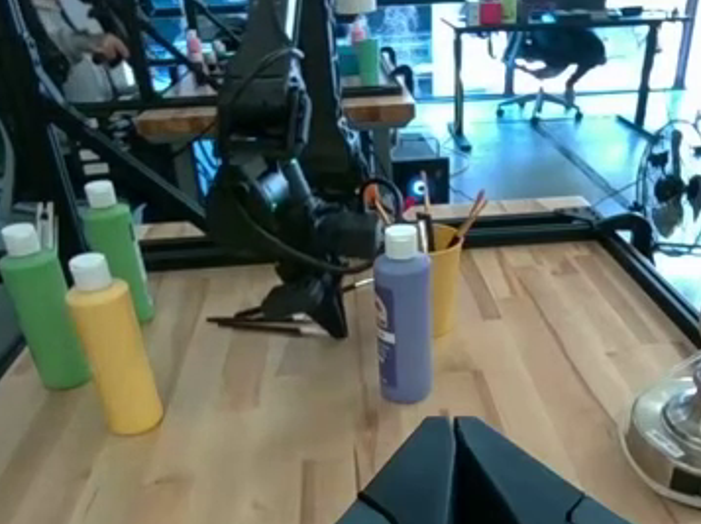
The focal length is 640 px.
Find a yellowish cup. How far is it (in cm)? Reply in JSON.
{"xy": [448, 289], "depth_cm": 66.3}
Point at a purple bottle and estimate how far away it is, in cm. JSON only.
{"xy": [403, 287], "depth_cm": 53.1}
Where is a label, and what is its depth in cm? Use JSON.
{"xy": [387, 342], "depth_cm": 56.8}
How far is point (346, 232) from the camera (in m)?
0.61
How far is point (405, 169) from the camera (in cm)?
213.0
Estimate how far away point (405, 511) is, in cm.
7.1
